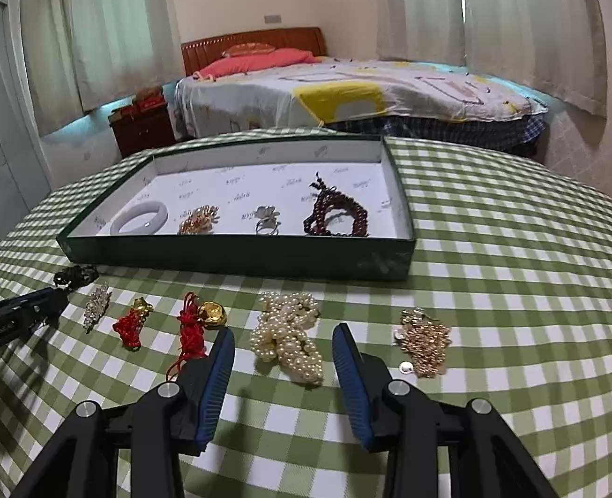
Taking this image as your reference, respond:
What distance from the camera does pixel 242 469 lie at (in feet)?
0.326

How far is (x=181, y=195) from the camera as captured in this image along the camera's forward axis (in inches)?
12.52

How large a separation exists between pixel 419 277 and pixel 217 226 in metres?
0.176

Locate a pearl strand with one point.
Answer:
[289,336]

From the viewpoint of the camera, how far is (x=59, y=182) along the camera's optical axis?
5.970 feet

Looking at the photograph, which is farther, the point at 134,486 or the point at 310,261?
the point at 310,261

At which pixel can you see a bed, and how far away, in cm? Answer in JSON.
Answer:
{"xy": [338, 92], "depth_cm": 54.3}

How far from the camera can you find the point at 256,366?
14.5 centimetres

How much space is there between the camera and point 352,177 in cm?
31.0

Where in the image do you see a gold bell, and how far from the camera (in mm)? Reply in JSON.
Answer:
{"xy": [213, 313], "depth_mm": 168}

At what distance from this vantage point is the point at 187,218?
0.249 metres

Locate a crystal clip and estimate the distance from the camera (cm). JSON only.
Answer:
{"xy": [97, 306], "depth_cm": 17.7}

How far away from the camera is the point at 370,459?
10.1 centimetres

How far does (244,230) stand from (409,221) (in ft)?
0.450

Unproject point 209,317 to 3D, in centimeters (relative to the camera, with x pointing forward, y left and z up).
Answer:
(16.5, 5.8, -4.2)

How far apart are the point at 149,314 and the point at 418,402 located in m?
0.179

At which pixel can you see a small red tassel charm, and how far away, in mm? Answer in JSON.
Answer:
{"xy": [132, 325], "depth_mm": 159}

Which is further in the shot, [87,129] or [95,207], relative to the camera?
[87,129]

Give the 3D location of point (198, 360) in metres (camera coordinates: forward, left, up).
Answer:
(0.089, 0.037, -0.039)

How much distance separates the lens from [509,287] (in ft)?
0.559

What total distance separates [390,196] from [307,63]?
2.189 metres

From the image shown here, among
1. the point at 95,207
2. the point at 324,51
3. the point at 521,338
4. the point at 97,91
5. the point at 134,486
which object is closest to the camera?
the point at 134,486
